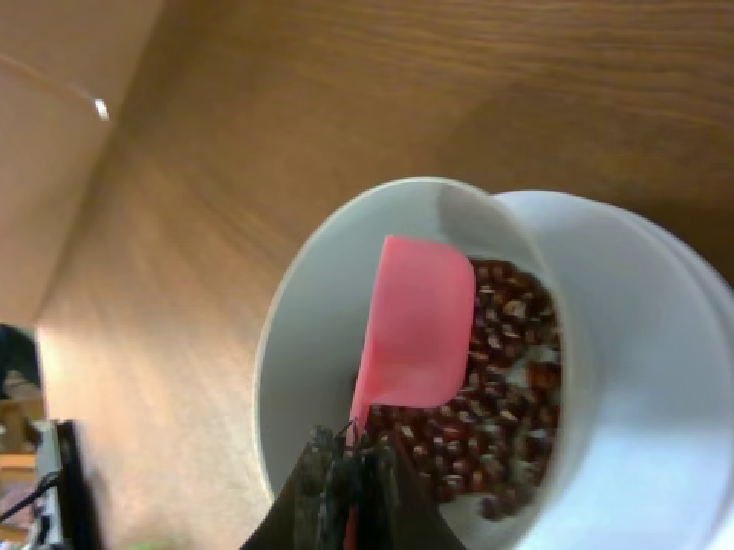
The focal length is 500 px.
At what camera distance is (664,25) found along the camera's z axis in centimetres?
20.0

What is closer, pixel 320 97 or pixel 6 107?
pixel 320 97

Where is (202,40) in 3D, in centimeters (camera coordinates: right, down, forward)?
(-19.8, -28.2, 59.2)

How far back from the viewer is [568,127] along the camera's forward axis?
218 millimetres

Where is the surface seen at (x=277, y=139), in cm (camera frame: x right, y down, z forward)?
(-7.2, -10.9, 39.9)

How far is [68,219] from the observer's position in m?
0.819

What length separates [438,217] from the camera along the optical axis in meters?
0.171

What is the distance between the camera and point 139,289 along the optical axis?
1.748ft

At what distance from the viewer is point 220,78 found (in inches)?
20.53

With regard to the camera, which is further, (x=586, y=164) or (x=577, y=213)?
(x=586, y=164)

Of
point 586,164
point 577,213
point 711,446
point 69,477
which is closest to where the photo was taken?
point 711,446

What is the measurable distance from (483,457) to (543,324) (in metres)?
0.047

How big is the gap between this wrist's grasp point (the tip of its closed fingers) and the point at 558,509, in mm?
83

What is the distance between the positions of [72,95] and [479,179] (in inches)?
29.39

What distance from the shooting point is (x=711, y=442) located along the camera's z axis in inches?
4.95

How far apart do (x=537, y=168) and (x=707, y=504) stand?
146 millimetres

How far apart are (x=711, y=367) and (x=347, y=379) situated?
122 millimetres

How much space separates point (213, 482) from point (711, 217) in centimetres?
33.0

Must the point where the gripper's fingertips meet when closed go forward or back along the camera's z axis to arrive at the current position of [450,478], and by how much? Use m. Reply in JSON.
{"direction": "forward", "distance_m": 0.070}

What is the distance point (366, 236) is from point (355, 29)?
24.0 centimetres

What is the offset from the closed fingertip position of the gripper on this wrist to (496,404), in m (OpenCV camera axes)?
(0.043, 0.008, 0.068)

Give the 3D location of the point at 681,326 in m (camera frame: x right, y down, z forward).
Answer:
(0.086, 0.014, 0.135)

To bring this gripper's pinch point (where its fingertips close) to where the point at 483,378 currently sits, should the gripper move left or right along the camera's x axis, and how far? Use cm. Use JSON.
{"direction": "right", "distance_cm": 4.0}

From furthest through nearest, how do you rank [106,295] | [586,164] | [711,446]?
[106,295] > [586,164] > [711,446]

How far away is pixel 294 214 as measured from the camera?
356 millimetres

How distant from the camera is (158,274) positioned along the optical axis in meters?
0.507

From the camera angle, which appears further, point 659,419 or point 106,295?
point 106,295
